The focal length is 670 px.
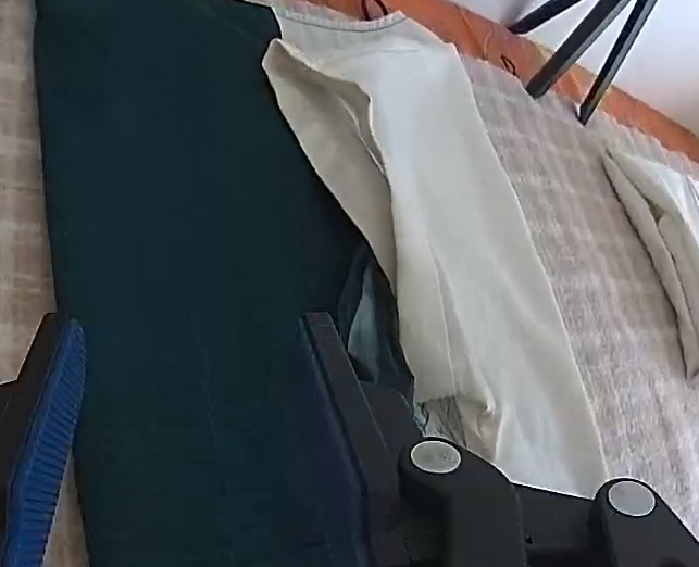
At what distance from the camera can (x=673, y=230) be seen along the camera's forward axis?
0.447 m

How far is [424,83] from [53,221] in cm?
24.3

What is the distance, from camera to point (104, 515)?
0.542ft

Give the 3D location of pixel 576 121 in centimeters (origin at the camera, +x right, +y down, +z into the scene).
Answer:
(18.5, -11.9, 50.2)

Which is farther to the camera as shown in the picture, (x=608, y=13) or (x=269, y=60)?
(x=608, y=13)

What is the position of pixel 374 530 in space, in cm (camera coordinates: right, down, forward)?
(0.4, 2.9, 7.6)

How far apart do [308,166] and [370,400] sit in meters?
0.189

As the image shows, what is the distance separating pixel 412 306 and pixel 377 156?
0.082m

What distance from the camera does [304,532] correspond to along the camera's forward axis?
0.197 metres

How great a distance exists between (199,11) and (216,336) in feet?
0.519

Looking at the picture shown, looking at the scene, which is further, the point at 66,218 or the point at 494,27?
the point at 494,27

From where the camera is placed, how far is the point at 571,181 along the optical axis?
1.437 ft

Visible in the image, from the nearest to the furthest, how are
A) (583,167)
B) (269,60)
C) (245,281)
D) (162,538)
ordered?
(162,538)
(245,281)
(269,60)
(583,167)

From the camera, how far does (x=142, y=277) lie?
0.205 m

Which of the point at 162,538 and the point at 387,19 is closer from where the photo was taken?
the point at 162,538

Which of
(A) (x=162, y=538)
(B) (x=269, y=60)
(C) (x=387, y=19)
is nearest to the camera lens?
(A) (x=162, y=538)

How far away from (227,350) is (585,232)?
281 millimetres

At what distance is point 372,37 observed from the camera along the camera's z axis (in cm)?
36.0

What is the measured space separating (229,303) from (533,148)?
277mm

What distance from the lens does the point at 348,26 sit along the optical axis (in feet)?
1.160

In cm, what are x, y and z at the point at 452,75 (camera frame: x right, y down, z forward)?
(6.6, -12.2, 38.9)

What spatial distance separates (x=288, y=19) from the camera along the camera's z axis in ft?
1.070

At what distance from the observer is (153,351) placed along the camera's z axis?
0.196 m
